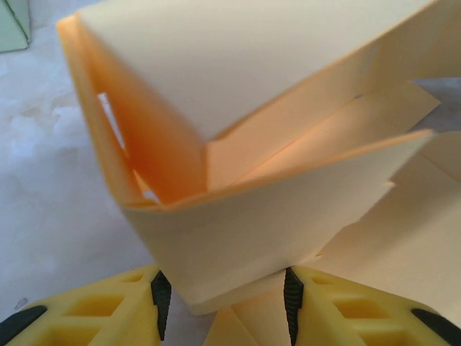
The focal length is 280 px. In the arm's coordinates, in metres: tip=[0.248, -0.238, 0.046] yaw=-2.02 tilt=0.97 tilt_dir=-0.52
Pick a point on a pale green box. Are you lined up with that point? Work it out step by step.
Pale green box: pixel (15, 23)
Spot straight below the gripper: (228, 278)
Error right in the image ≈ -0.127 m
Error up in the image ≈ 0.144 m
Image right, in the arm's axes = (cos(yaw), sin(yaw)) = (cos(-2.02), sin(-2.02)) = (-0.434, -0.901)
Image up, in the arm's axes = (-sin(yaw), cos(yaw)) = (0.901, -0.434)
Move = error right * image right + error up * image up = -0.127 * (-0.434, -0.901) + 0.144 * (0.901, -0.434) = (0.185, 0.052) m
Target = tip + move = (0.248, -0.238) + (0.185, 0.052) = (0.433, -0.186) m
Length of the move = sqrt(0.185^2 + 0.052^2) = 0.192 m
Lined up (within 0.02 m)? 0.192 >= 0.02, so no
